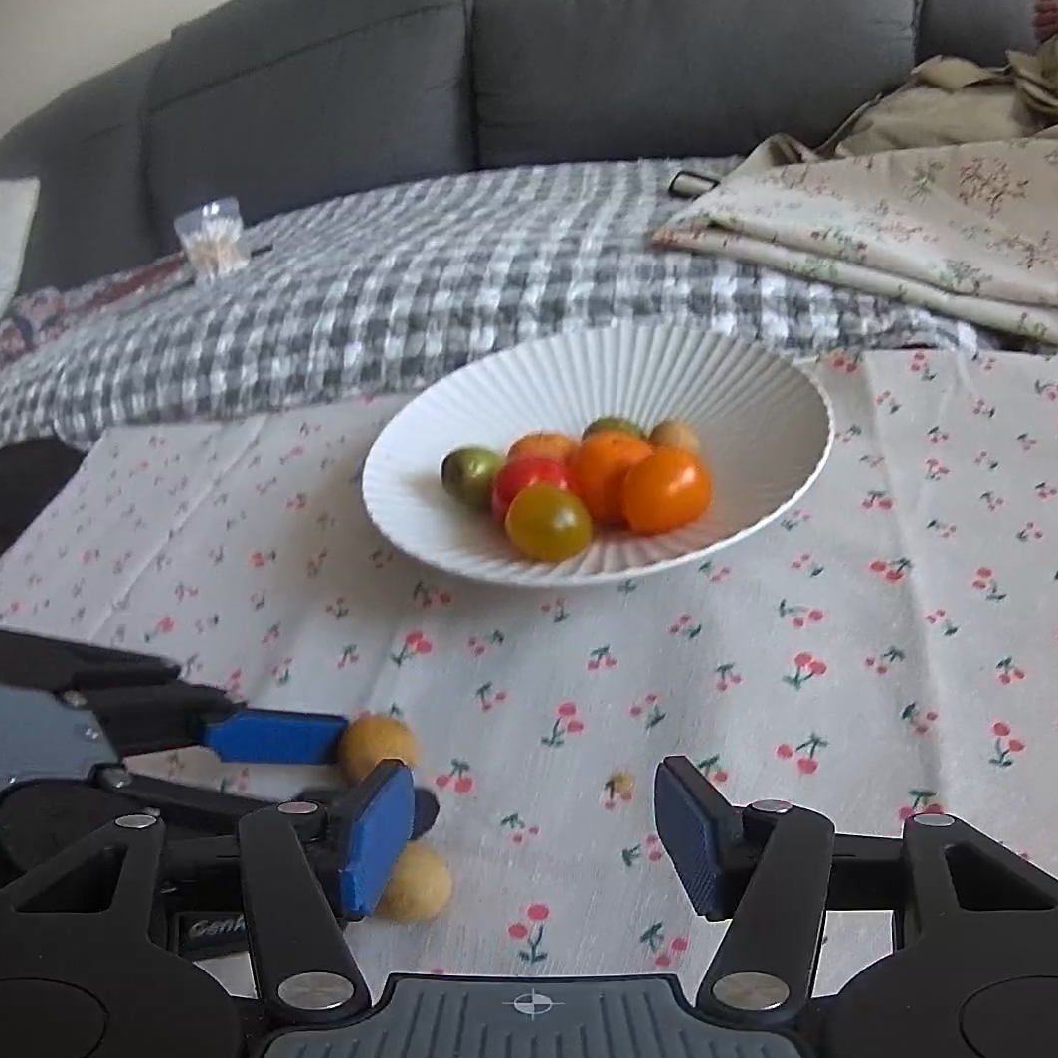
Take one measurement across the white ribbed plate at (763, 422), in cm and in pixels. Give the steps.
Physical size ≈ 20.8 cm
Edge pixels: (364, 499), (830, 412)
Size in pixels = sqrt((830 - 364)^2 + (499 - 412)^2) = 474 px
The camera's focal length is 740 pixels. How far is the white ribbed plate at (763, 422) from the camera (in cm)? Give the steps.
Depth = focal length * physical size / size in pixels = 740 * 20.8 / 474 = 32.5 cm
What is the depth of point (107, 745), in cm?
16.3
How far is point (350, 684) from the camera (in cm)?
29.1
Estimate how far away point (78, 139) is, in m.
0.958
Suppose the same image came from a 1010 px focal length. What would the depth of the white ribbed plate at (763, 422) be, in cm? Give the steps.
Depth = focal length * physical size / size in pixels = 1010 * 20.8 / 474 = 44.3 cm
